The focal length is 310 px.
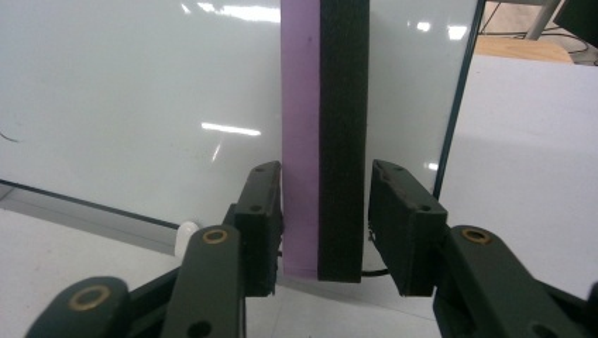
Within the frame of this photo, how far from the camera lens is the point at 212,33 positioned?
152 mm

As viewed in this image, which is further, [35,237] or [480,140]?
[480,140]

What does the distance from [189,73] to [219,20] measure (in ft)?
0.10

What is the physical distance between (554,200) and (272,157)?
0.20 m

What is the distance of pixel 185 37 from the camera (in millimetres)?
155

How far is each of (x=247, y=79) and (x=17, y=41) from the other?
147 millimetres

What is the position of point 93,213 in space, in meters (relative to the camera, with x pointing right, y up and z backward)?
(-0.142, -0.031, -0.211)

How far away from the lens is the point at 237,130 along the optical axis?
0.16 metres

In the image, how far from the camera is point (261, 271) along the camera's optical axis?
0.08 metres

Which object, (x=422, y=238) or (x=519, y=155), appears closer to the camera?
(x=422, y=238)

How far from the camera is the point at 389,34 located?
135 millimetres

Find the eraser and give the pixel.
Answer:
(325, 141)

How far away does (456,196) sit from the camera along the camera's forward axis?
216mm

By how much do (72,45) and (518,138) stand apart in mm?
325

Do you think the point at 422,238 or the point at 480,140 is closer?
the point at 422,238

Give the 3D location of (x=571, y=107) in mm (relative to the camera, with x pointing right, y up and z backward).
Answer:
(250, 56, -278)

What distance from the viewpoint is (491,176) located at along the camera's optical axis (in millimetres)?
228

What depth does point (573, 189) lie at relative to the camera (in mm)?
219
